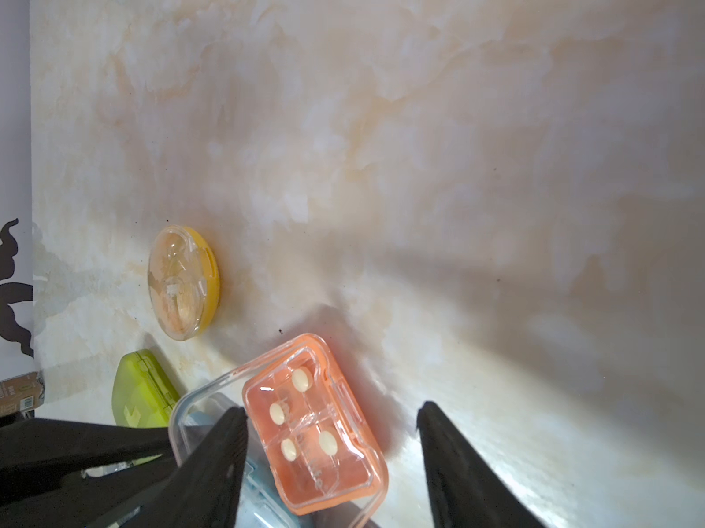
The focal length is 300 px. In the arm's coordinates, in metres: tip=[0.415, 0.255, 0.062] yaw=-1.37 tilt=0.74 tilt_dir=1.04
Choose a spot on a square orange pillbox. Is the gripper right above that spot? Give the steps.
Square orange pillbox: pixel (302, 409)
Where the gripper would land: (396, 376)
Offset right in the picture ≈ -0.044 m
Offset up in the picture ≈ -0.021 m
Picture right, in the arm's axes = (cos(yaw), sin(yaw)) = (cos(-1.37), sin(-1.37)) = (0.199, -0.980)
Picture up, in the arm's axes = (-sin(yaw), cos(yaw)) = (0.980, 0.199)
Move = offset right * picture right + offset up * picture up = -0.044 * (0.199, -0.980) + (-0.021) * (0.980, 0.199) = (-0.029, 0.039) m
New position = tip + move = (0.415, 0.255) + (-0.029, 0.039) = (0.386, 0.294) m
Distance to move = sqrt((-0.029)^2 + 0.039^2) = 0.049 m
Lined up (within 0.02 m)? 0.049 >= 0.02, so no
